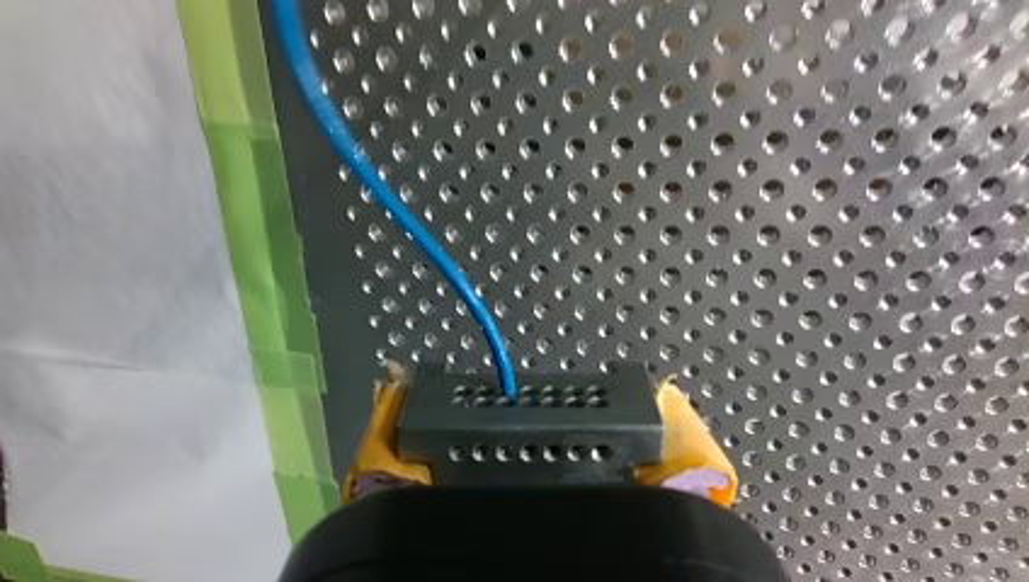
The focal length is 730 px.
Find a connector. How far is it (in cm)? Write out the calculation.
Position in the image: (530, 440)
Opposite edges: (401, 424), (661, 424)
Apparent size = 661 − 401 = 260 px
Real size ≈ 4.0 cm
Distance from the camera = focal length × real size ÷ apparent size = 730 × 4.0 ÷ 260 = 11.2 cm
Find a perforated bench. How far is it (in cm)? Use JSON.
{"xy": [787, 243], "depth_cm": 31.1}
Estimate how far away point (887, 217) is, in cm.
29.6
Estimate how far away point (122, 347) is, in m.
0.449
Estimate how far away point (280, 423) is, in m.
0.433
